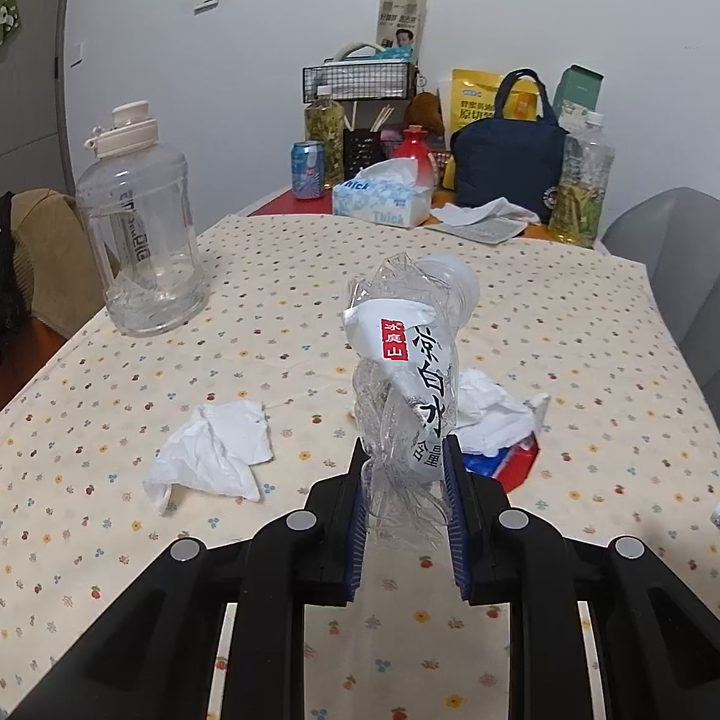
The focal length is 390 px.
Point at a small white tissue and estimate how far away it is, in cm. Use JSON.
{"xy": [224, 437], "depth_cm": 23.0}
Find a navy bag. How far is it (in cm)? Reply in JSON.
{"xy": [503, 157], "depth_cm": 60.3}
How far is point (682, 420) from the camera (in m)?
0.274
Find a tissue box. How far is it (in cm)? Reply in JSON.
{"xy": [371, 200], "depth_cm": 54.9}
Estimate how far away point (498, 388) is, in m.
0.235
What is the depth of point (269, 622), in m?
0.049
